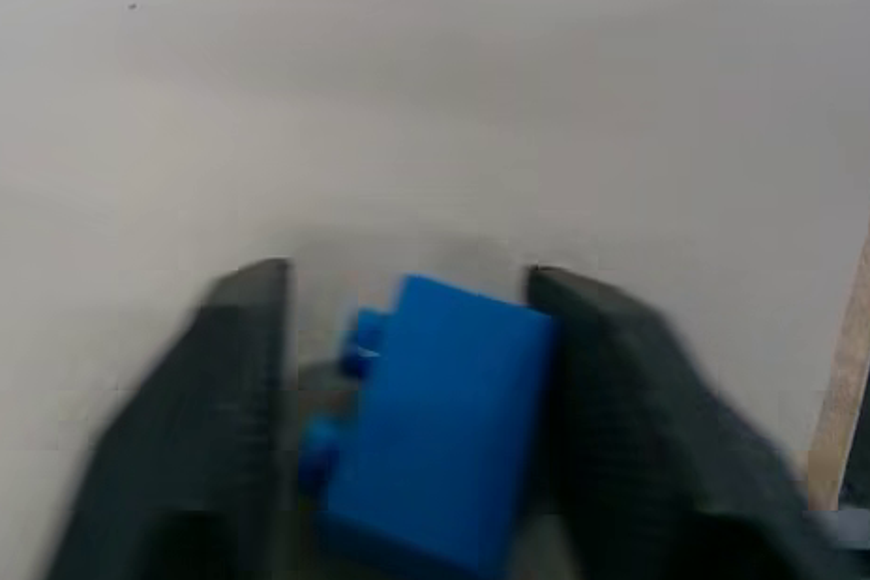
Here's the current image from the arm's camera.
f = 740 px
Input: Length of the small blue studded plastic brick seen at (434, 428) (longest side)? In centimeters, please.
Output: around 3.4 cm
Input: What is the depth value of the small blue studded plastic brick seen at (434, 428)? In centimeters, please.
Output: around 8.4 cm
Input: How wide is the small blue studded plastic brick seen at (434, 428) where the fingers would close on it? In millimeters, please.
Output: around 21 mm
